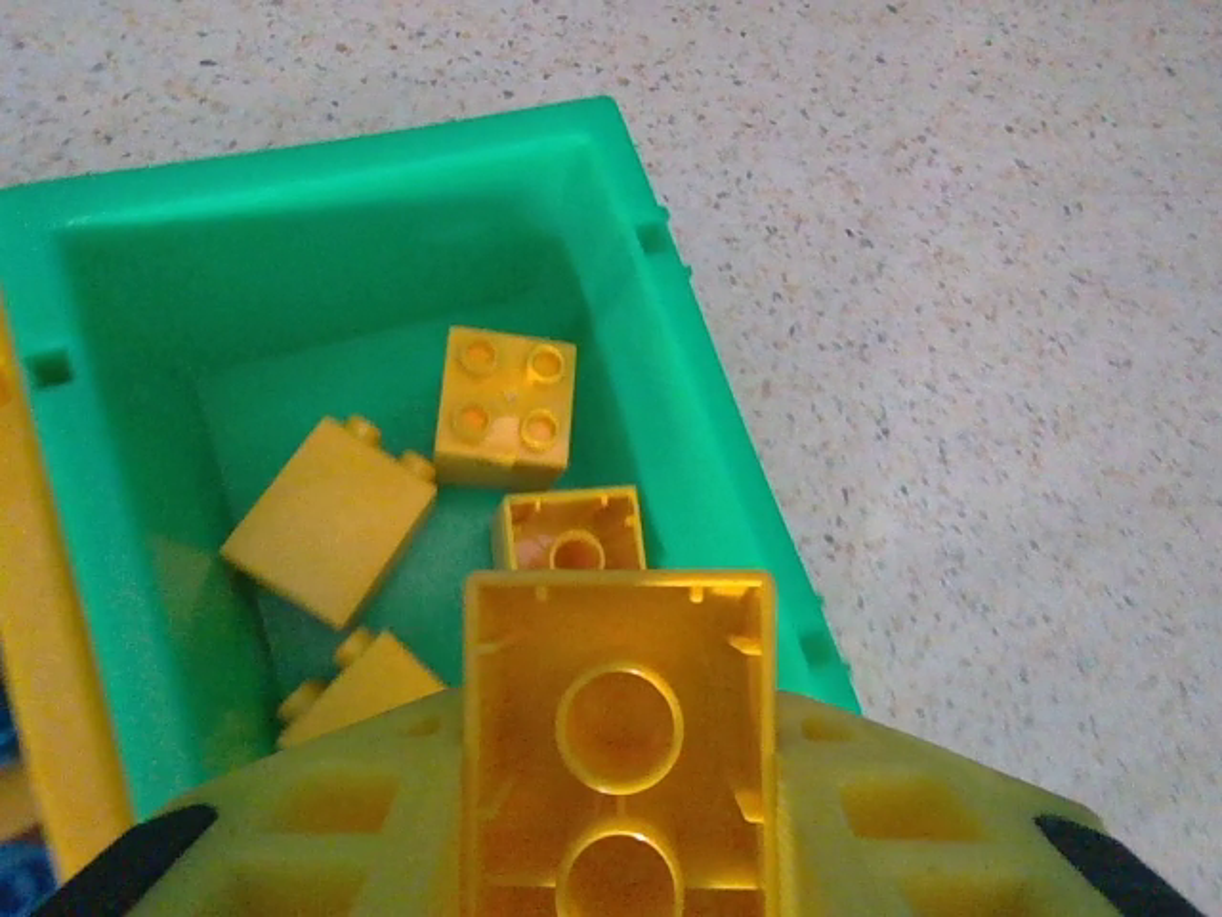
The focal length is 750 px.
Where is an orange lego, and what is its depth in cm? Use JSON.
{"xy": [506, 383], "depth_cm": 17.8}
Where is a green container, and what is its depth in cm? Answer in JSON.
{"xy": [205, 306], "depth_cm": 16.1}
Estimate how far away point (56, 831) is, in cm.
10.9
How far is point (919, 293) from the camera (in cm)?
26.5
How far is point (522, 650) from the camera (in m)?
0.080
